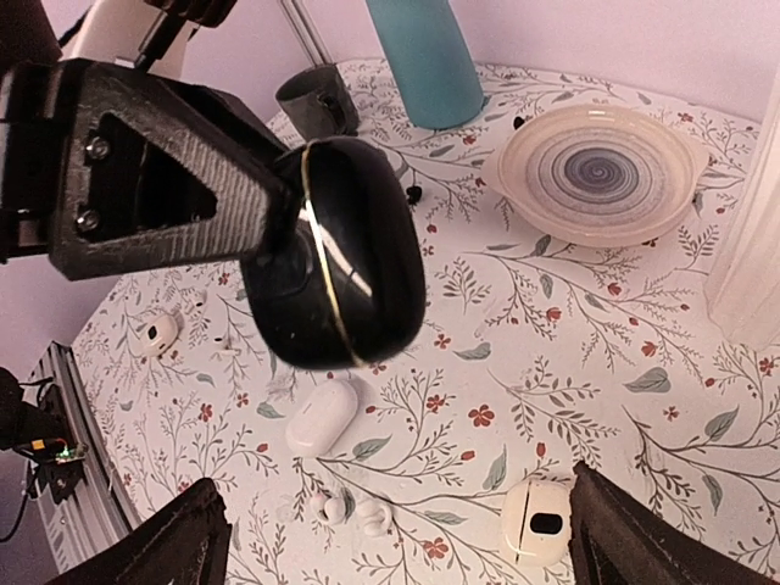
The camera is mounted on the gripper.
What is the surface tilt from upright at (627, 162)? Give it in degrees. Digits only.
89

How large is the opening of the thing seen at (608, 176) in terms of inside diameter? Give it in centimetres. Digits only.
18

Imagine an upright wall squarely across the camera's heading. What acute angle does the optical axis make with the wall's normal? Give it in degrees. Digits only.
51

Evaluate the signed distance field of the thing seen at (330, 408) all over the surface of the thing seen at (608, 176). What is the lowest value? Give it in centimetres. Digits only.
19

